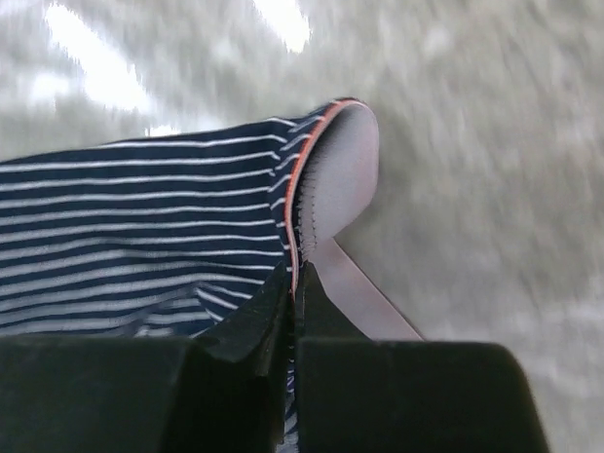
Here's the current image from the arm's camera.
<question>Point <56, 32> — depth (cm)?</question>
<answer>13.1</answer>
<question>Find the depth of point <516, 35>. Measure in cm.</question>
<answer>13.2</answer>
<question>Say the depth of point <278, 253>. Measure in cm.</question>
<answer>15.3</answer>
<question>camera distance: point <449, 108> less than point <561, 265>?</question>
<answer>Yes.</answer>
<question>Checking: how far is point <468, 207> from my camera right now (cm)?</question>
<answer>15.3</answer>
<question>What's the distance to point <333, 291> from the camera position (cm)?</question>
<answer>16.2</answer>
<question>How far is point <561, 265> located from point <278, 253> (cm)?</question>
<answer>12.3</answer>
<question>How much distance lies between point <516, 35> and point <449, 108>, point to point (cm)?</question>
<answer>3.3</answer>
